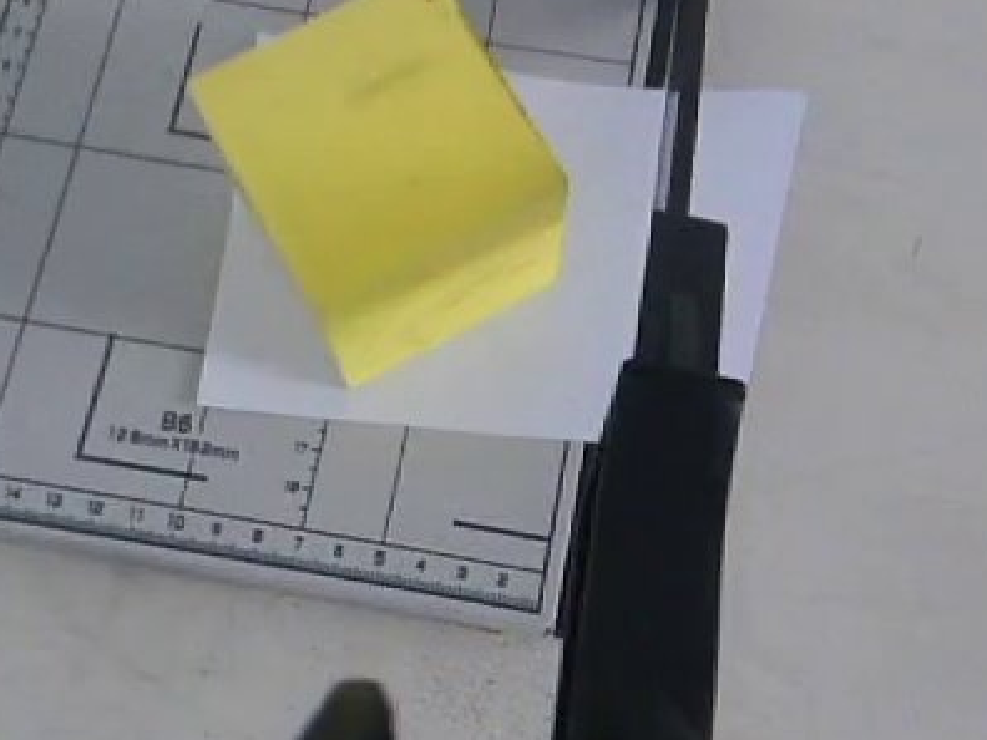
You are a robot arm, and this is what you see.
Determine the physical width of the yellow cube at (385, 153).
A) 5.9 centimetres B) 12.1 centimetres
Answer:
A
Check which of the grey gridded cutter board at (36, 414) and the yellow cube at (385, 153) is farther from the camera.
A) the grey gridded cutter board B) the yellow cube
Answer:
A
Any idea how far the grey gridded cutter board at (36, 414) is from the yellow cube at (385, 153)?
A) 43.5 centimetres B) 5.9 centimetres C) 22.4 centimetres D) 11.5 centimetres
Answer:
D
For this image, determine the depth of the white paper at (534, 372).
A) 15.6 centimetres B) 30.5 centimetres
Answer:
B
